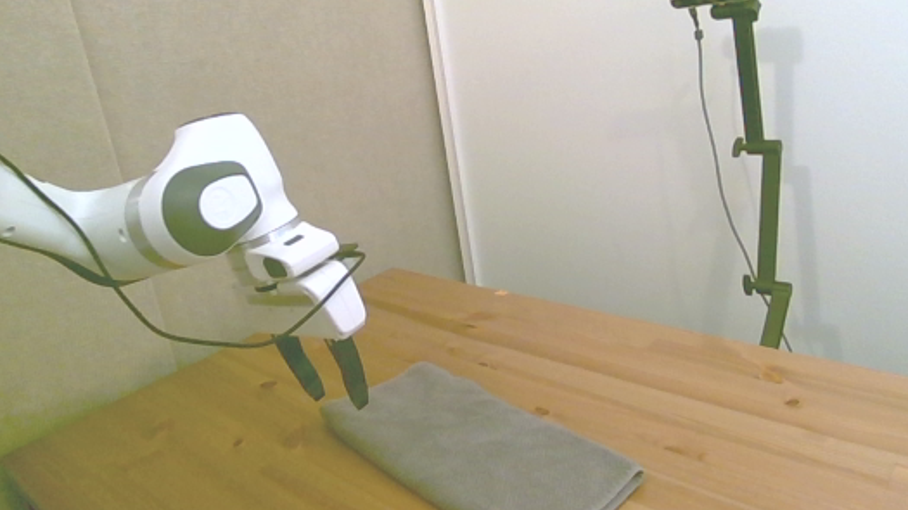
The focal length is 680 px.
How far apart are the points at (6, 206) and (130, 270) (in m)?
0.12
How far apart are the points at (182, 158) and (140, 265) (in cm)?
10.6
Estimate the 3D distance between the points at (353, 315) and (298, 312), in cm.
7.2
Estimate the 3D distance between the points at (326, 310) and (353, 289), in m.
0.04
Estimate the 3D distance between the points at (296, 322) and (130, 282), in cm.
16.7
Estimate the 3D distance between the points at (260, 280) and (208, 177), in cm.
13.5
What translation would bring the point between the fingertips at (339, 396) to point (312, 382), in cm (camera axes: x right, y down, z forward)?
-3.8, -1.0, 2.0
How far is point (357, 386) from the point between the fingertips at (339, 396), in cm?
5.6
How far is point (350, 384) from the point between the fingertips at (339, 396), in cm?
6.1
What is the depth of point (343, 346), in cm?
73.2
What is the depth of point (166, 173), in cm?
62.0
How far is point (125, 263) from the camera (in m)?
0.63
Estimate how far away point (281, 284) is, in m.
0.70
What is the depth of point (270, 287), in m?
0.72
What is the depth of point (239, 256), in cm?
70.6
